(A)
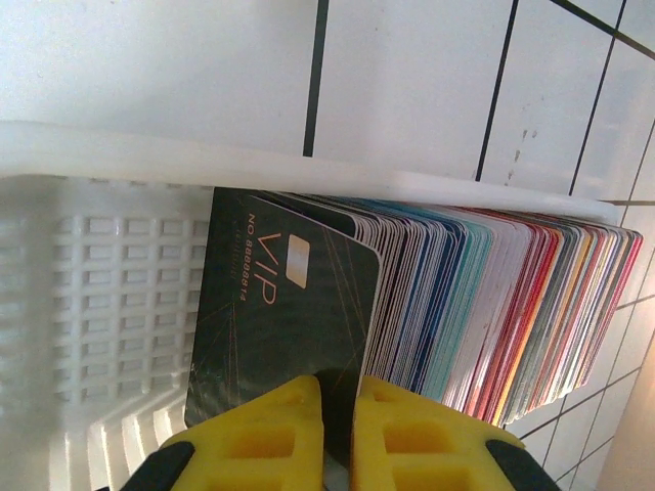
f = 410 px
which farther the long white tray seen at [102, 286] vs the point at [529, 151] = point at [529, 151]
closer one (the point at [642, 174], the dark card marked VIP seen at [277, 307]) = dark card marked VIP seen at [277, 307]
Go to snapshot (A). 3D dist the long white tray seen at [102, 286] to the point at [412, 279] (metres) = 0.087
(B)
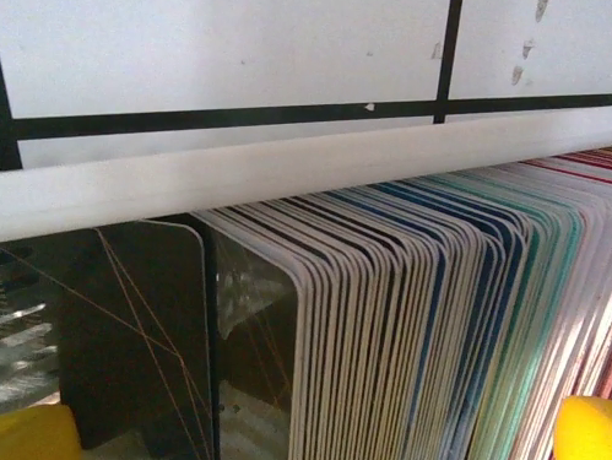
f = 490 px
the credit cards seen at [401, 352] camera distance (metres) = 0.068
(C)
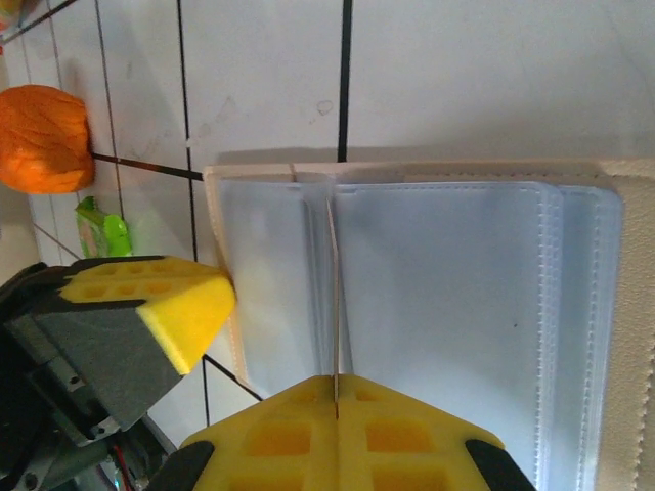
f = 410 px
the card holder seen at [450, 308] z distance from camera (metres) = 0.103
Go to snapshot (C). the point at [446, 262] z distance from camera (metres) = 0.101
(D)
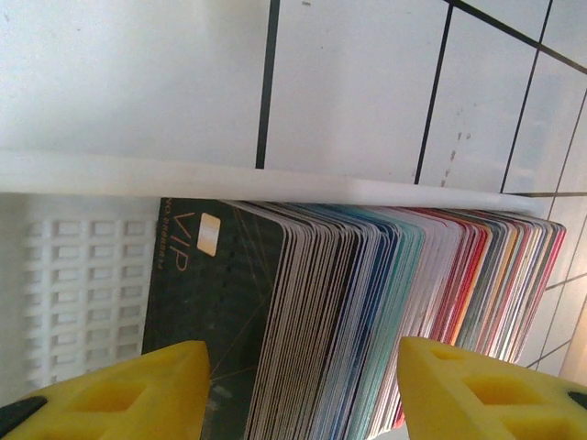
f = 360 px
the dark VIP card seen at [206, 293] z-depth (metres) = 0.106
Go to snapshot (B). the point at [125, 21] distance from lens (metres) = 0.088
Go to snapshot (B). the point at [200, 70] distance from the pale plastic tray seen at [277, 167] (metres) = 0.042
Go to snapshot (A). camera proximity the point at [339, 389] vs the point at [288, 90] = point at [339, 389]
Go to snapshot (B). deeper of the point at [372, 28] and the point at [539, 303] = point at [372, 28]
